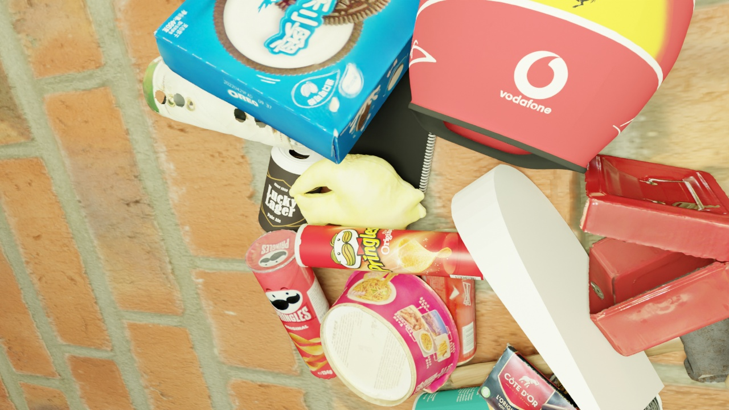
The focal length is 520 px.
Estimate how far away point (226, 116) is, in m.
0.555
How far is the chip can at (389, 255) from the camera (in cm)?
58.9
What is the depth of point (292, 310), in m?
0.667
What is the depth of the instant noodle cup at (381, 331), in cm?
64.4
